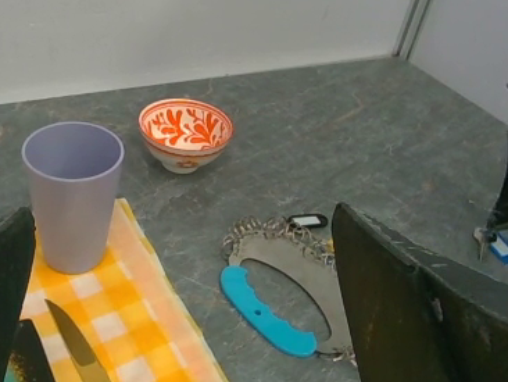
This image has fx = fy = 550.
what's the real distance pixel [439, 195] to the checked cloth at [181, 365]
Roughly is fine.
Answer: Best guess: 43 cm.
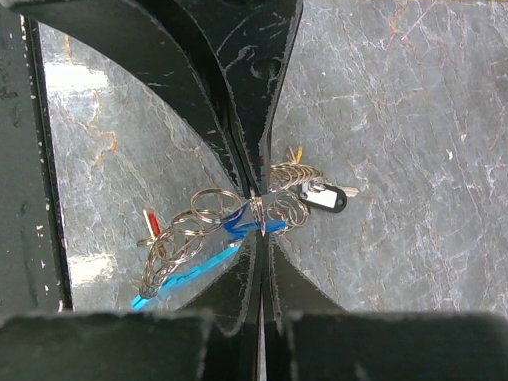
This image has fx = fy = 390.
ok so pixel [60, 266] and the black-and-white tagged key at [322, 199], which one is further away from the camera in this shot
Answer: It's the black-and-white tagged key at [322, 199].
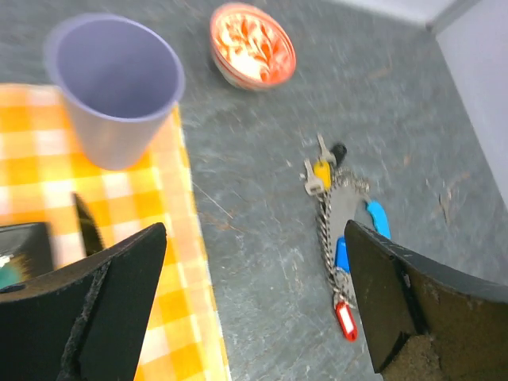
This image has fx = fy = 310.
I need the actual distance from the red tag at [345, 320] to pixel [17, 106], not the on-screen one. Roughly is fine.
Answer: Roughly 42 cm in a straight line.
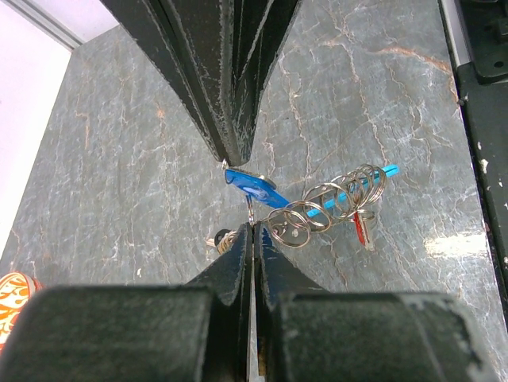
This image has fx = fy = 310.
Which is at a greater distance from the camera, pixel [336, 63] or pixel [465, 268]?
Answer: Pixel [336, 63] is farther.
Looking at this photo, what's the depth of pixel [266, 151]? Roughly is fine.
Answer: It's about 34 cm away.
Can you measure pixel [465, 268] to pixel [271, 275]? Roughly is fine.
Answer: Just about 20 cm.
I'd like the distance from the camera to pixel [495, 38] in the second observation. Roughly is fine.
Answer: Looks like 40 cm.
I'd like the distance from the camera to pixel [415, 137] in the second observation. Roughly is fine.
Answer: I'd say 37 cm.
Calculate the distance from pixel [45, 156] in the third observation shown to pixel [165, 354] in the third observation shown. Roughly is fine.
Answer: Approximately 22 cm.
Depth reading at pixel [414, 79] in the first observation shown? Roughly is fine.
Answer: 100 cm or so.
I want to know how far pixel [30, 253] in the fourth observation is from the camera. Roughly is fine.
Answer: Around 50 cm.
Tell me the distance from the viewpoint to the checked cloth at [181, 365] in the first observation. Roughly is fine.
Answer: I'd estimate 46 cm.
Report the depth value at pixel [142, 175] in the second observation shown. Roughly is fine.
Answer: 29 cm, roughly.
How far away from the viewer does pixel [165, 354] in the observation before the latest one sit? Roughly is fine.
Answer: It's about 28 cm away.
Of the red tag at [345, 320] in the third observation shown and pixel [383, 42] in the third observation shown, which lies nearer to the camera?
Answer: The nearer one is the red tag at [345, 320] in the third observation shown.
